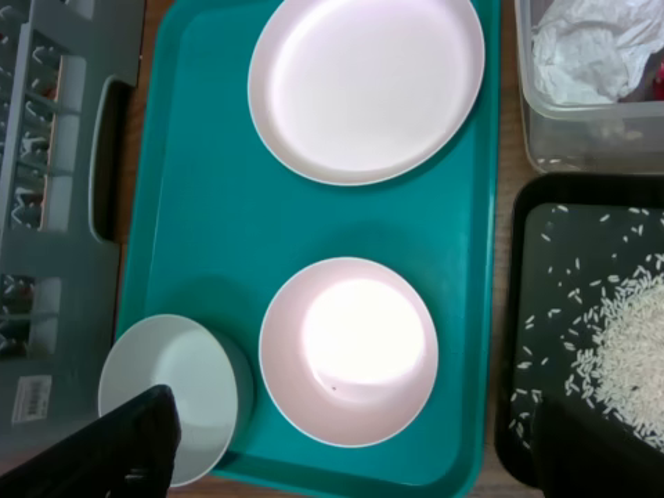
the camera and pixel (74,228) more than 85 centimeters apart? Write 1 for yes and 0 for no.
0

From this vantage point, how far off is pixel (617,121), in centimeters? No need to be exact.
22 centimeters

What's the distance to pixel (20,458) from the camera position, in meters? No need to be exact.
0.43 meters

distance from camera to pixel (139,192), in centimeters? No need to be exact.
40 centimeters

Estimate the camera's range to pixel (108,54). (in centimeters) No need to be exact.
41 centimeters

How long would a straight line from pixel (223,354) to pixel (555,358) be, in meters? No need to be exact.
0.23 meters

